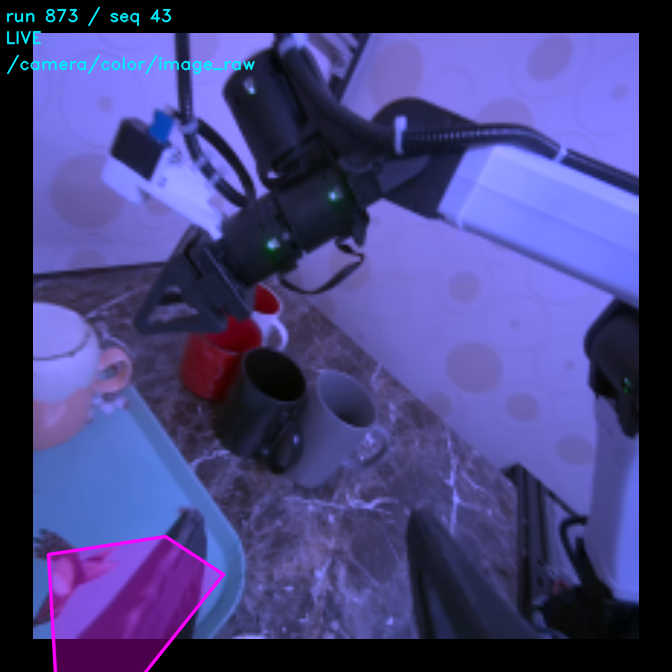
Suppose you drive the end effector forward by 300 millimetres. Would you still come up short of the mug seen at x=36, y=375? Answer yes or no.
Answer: no
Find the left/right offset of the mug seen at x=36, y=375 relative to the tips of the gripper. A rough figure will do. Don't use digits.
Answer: left by two hundred millimetres
